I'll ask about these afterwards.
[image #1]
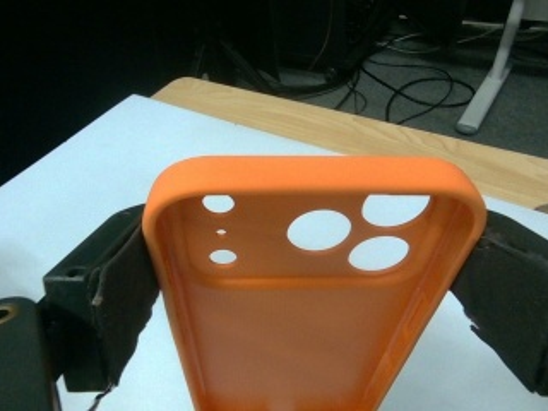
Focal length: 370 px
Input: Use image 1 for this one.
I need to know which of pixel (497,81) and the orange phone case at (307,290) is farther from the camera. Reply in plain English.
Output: Pixel (497,81) sits farther back.
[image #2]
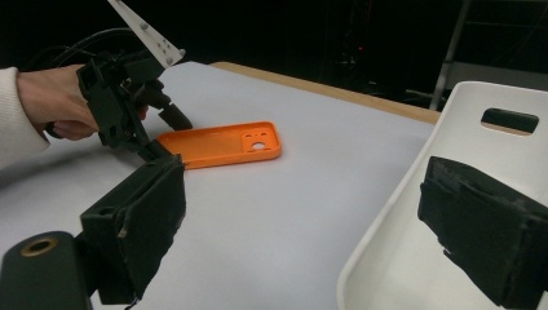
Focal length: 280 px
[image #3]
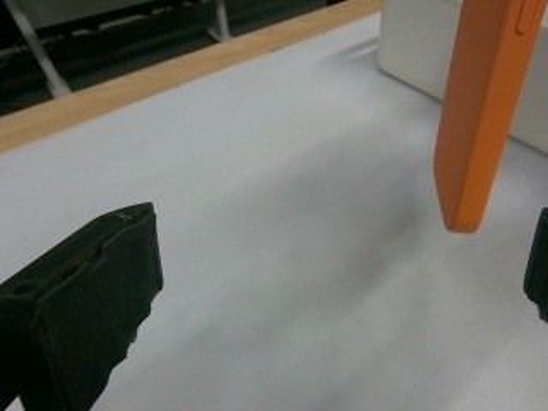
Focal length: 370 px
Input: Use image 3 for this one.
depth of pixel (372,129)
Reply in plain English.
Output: About 0.329 metres from the camera.
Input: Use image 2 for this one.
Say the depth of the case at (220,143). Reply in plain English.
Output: The camera is 0.358 metres from the case at (220,143).
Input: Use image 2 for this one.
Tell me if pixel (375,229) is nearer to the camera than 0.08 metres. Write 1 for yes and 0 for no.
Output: 0
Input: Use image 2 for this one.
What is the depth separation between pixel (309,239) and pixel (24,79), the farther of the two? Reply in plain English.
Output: 0.042 metres, approximately.
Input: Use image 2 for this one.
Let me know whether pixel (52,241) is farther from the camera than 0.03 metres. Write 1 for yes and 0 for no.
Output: 1
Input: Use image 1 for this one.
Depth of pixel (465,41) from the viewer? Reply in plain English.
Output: It's roughly 1.761 metres from the lens.
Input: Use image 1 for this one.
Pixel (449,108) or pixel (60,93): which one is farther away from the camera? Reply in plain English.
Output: My answer is pixel (449,108).
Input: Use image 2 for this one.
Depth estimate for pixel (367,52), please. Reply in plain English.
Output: The depth is 1.972 metres.
